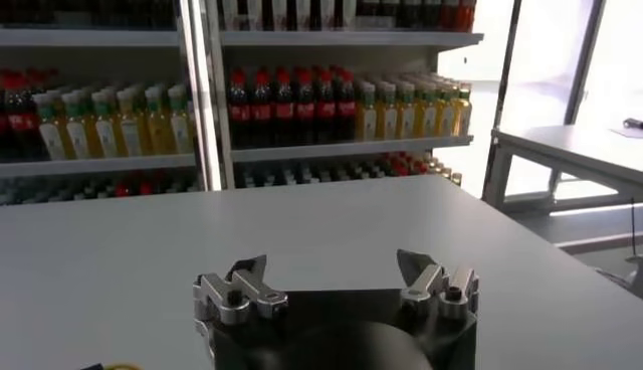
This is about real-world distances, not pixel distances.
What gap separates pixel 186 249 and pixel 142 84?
0.920 metres

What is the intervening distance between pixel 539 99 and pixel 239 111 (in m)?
1.851

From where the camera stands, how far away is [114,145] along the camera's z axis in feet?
3.343

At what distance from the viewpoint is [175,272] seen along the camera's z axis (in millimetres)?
367

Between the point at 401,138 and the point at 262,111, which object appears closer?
the point at 262,111

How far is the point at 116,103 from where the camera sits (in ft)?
3.345

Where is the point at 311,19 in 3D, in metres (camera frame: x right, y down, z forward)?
(-0.044, -0.542, 1.063)

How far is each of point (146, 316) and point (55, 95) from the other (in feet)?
3.324

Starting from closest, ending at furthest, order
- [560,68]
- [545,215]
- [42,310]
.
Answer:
[42,310], [560,68], [545,215]

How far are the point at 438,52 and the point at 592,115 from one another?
4.527 ft

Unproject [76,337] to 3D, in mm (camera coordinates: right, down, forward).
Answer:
(-213, 127, 283)

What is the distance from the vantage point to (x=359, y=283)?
35.3 centimetres

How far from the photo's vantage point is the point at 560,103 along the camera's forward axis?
6.683 feet

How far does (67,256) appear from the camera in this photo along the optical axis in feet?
1.304

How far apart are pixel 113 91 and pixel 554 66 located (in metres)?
2.243

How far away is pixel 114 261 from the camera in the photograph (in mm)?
388

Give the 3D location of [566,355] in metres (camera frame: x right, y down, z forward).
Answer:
(0.194, 0.134, 0.266)

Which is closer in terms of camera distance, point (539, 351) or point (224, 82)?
point (539, 351)

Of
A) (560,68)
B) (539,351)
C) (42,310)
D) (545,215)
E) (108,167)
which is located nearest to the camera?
(539,351)

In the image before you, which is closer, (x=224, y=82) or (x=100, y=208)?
(x=100, y=208)

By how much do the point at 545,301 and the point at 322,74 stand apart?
0.955 metres

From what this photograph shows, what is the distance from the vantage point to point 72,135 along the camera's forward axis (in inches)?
38.87

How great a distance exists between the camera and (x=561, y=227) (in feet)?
6.857
